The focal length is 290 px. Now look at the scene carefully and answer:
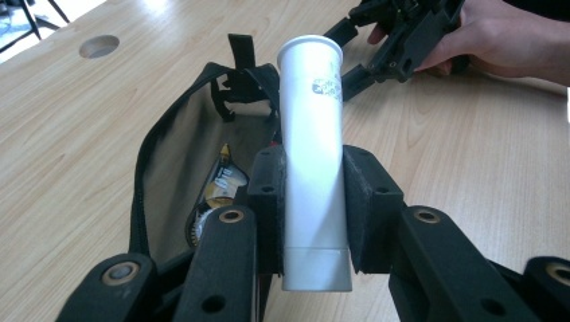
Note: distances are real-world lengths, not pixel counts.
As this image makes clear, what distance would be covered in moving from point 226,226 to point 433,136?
25.0 cm

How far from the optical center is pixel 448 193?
232 millimetres

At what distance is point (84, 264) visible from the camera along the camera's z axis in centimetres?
20.8

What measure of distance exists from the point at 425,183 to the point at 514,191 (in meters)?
0.07

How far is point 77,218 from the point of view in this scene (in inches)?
9.03

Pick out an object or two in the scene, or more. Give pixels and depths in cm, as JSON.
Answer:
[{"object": "black pouch", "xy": [171, 154], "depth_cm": 19.8}, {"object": "small yellow-and-white packet", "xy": [226, 183], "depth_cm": 23.0}, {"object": "white tube", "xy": [311, 154], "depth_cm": 9.7}]

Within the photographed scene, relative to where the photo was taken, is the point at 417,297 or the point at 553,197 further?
the point at 553,197

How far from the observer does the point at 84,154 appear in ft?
0.87

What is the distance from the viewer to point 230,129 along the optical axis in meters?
0.28

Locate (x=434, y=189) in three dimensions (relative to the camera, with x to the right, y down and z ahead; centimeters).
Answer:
(12.2, 2.4, 23.4)

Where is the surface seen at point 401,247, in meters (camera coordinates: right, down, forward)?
(0.030, 0.022, 0.075)

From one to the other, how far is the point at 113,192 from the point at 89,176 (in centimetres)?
3.2

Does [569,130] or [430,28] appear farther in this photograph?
[569,130]

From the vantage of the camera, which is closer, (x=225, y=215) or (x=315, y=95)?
(x=225, y=215)

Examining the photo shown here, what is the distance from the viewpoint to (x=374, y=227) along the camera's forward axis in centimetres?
7.8

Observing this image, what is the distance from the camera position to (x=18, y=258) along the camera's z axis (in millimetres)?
213

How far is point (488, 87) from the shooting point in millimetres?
299

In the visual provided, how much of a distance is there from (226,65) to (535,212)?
0.32 meters
